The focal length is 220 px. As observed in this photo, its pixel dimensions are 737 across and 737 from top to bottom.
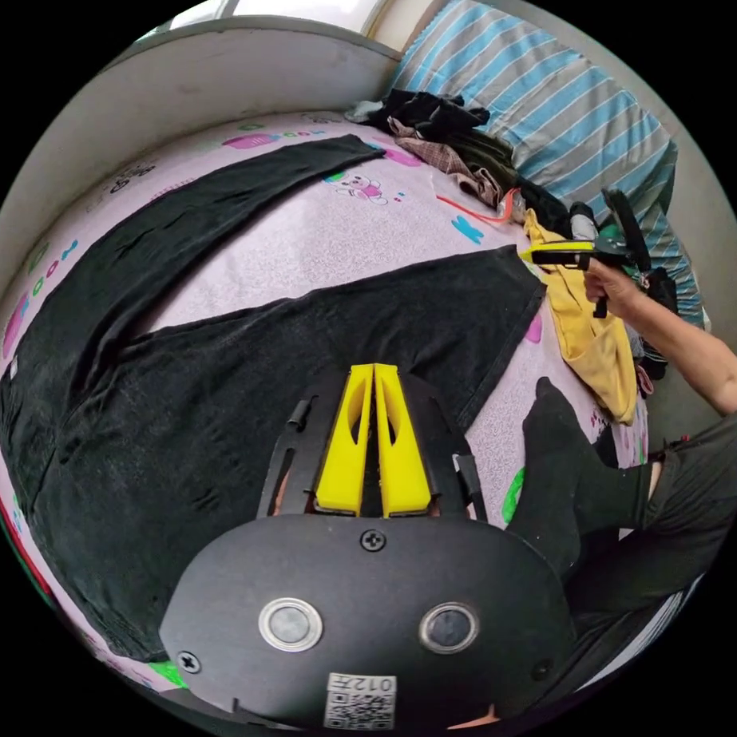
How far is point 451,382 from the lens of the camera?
28.7 centimetres

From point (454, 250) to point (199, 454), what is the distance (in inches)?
21.43

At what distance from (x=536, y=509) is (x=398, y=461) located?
0.930ft

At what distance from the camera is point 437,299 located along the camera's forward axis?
0.34 meters

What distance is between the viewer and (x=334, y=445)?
7.8cm

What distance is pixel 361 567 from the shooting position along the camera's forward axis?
0.134 ft

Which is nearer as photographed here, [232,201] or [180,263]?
[180,263]

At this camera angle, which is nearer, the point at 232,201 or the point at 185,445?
the point at 185,445

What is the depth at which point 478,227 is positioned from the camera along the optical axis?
0.52 metres

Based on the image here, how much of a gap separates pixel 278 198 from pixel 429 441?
471mm

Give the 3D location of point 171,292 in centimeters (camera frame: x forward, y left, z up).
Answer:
(22.0, 26.1, 10.1)

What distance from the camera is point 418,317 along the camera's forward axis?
0.31 m

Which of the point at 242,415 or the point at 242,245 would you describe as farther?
the point at 242,245

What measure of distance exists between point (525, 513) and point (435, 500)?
11.44 inches

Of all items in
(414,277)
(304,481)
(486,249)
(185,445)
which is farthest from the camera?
(486,249)

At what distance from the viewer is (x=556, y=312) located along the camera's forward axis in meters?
0.49

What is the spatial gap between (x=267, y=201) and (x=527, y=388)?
57.0 centimetres

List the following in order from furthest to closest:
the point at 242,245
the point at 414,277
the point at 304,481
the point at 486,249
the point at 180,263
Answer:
1. the point at 486,249
2. the point at 414,277
3. the point at 242,245
4. the point at 180,263
5. the point at 304,481

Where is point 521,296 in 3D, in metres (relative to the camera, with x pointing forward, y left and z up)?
(0.442, -0.357, 0.169)

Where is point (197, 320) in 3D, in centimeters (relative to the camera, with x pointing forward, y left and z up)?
(21.2, 19.6, 5.6)

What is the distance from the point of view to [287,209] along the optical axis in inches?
12.92

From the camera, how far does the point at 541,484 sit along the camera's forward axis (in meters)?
0.22

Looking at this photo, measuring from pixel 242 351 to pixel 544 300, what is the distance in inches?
27.92
